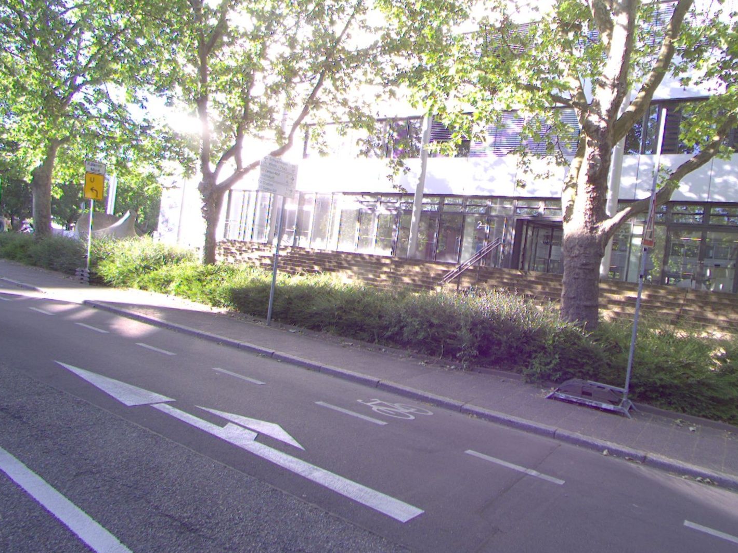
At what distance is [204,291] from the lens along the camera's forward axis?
43.6 ft

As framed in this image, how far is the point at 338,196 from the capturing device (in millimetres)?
34664

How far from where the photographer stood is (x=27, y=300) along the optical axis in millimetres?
12215

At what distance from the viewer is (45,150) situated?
731 inches

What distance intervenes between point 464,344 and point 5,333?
6901mm

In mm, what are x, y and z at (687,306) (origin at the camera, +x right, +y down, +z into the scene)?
(8783, 801, 13302)

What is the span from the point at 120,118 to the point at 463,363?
63.4 feet

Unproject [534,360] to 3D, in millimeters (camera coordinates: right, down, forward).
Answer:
(2704, 1324, 8131)

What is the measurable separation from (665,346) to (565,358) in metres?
1.66

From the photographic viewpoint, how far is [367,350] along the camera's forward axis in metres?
9.84

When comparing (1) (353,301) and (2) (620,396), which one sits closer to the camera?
(2) (620,396)

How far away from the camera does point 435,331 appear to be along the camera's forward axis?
9.22m

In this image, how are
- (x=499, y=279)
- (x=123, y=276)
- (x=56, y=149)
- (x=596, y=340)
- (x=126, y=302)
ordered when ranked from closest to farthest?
(x=596, y=340)
(x=126, y=302)
(x=123, y=276)
(x=499, y=279)
(x=56, y=149)

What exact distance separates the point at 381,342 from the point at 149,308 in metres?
5.92

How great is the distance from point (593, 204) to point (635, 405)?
10.5ft

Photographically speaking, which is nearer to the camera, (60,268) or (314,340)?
(314,340)

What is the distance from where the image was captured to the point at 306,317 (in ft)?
36.9

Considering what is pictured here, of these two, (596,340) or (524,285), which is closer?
(596,340)

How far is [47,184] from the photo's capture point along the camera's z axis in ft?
67.2

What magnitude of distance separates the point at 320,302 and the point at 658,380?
6804mm

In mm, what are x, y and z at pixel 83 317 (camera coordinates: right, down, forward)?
(-5620, 783, 10837)

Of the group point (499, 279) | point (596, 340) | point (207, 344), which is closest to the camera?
point (596, 340)

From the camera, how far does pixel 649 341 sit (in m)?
7.71
